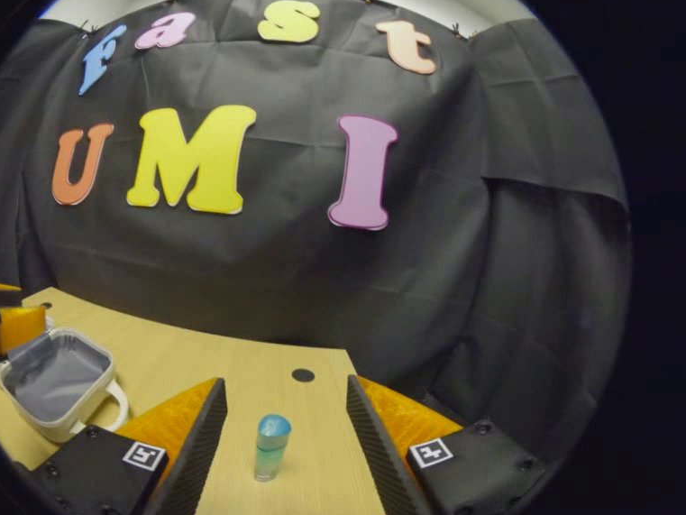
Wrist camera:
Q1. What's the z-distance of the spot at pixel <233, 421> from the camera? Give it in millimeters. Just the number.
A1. 424

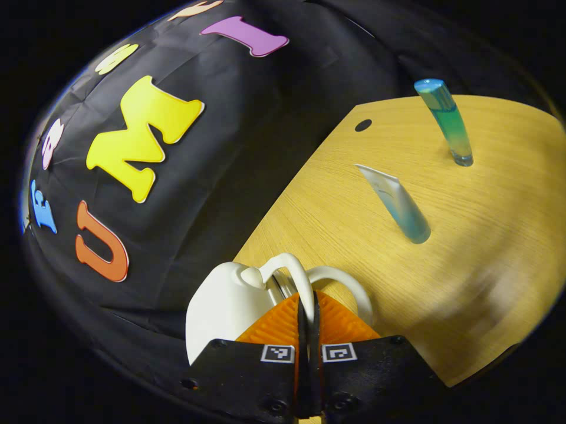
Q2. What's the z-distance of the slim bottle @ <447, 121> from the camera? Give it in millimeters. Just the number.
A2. 116

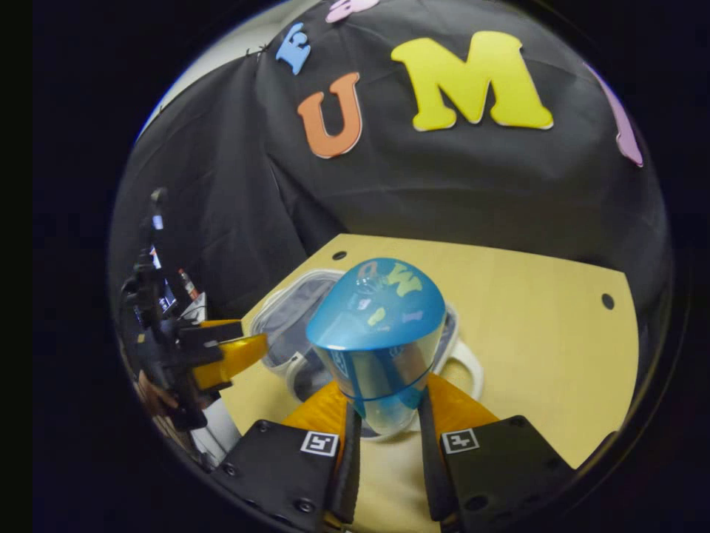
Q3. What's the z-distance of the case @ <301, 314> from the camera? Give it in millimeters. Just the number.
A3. 540

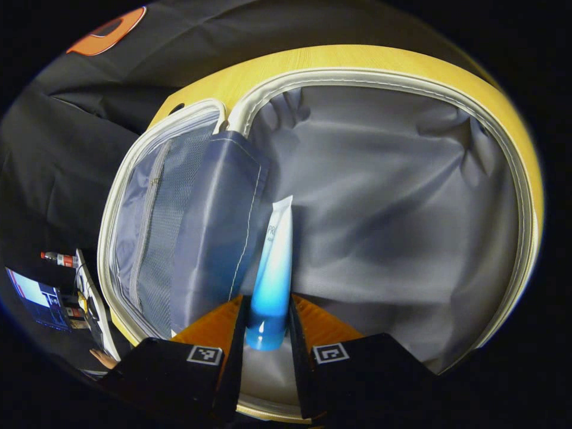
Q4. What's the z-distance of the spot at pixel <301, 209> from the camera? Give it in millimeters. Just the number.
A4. 146

